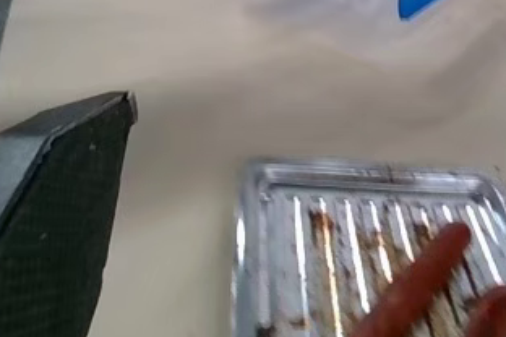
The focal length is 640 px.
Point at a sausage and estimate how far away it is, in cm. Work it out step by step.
Location: (380, 331)
Edges: (390, 281), (426, 310)
Size in pixels = sqrt((426 - 390)**2 + (310 - 281)**2) = 46 px
Actual size ~ 1.8 cm
Depth = focal length * actual size / size in pixels = 640 * 1.8 / 46 = 25.0 cm
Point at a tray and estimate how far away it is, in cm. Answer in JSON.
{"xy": [326, 229], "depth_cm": 29.5}
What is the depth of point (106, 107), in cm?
9.0
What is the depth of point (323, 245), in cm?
28.5
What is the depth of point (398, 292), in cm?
25.0
